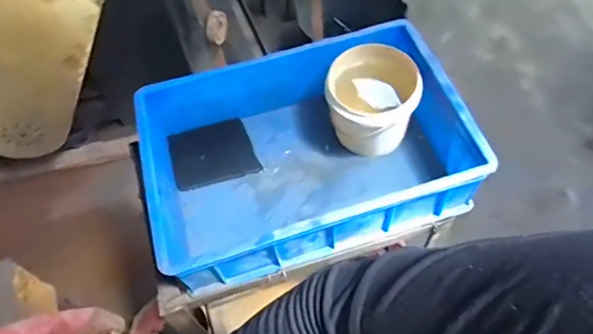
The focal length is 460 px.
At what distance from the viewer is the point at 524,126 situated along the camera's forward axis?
5.625 feet

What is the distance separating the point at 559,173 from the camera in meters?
1.708

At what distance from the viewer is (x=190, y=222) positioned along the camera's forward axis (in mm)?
834

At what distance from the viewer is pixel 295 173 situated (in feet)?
2.832

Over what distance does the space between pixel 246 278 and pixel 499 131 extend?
135.2 centimetres

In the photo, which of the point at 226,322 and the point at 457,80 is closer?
the point at 226,322

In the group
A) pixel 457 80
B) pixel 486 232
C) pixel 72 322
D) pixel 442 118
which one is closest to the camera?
pixel 72 322

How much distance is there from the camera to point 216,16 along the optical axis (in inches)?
49.77

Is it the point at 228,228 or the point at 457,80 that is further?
the point at 457,80

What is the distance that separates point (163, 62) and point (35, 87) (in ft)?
1.182

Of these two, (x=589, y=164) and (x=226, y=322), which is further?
(x=589, y=164)

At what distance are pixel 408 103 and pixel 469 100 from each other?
119.2 centimetres

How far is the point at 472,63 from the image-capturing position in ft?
5.756

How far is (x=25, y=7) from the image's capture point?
3.453ft

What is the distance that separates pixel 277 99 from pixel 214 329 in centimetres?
63.0

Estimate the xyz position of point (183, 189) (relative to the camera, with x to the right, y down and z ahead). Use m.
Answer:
(-0.212, 0.041, 0.854)

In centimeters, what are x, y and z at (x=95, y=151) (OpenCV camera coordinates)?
(-70.3, -5.5, 159.7)

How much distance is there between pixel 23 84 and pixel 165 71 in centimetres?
38.5

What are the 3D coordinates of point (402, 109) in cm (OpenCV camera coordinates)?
(17.5, -9.4, 75.0)

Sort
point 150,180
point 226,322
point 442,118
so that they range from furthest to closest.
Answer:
point 226,322 → point 442,118 → point 150,180

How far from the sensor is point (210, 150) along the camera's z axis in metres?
0.882

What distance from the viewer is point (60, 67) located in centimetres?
125.3

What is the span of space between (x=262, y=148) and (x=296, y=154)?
6.9 centimetres
